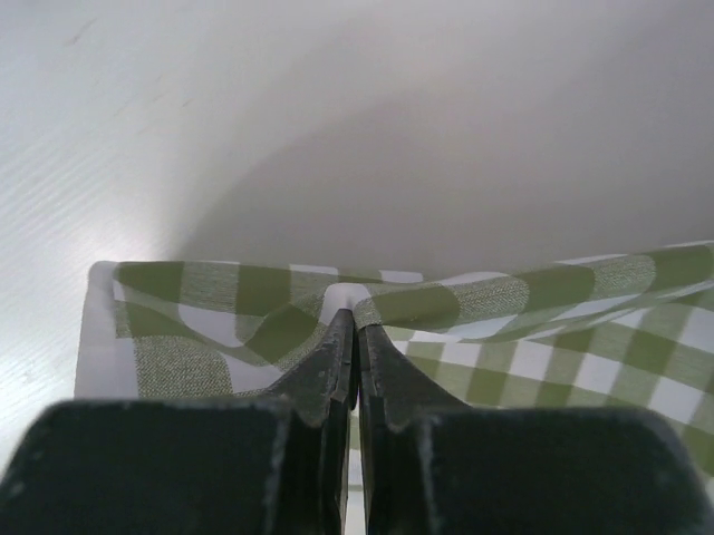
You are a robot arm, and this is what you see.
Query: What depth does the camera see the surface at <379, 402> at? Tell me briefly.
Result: Maybe 7.3 cm.
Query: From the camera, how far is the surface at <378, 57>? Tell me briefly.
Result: Maybe 24.3 cm.
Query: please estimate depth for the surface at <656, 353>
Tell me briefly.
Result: 28.7 cm, roughly.
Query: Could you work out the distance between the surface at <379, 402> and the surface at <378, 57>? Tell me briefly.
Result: I get 22.1 cm.
